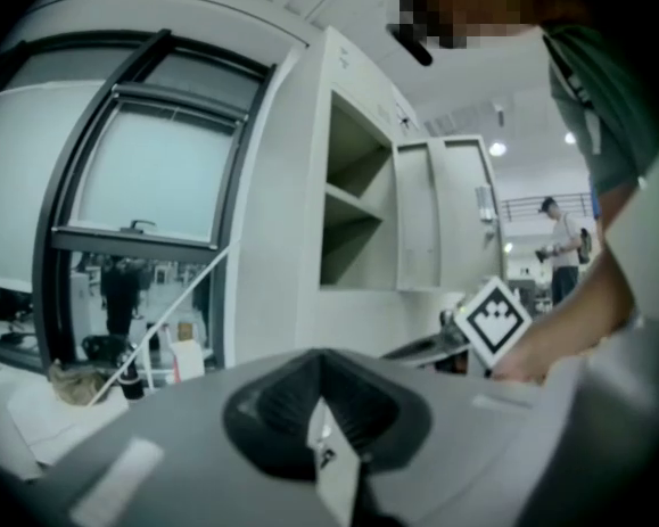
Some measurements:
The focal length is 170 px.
What is the depth value of the surface at 239,143?
Answer: The surface at 239,143 has a depth from the camera of 75.8 centimeters.
depth from camera for the surface at 327,115
Answer: Measured from the camera, the surface at 327,115 is 25.6 centimeters away.
Is the gap between the camera and the surface at 418,155 smaller than 70 centimeters? Answer yes or no.
Answer: Yes.
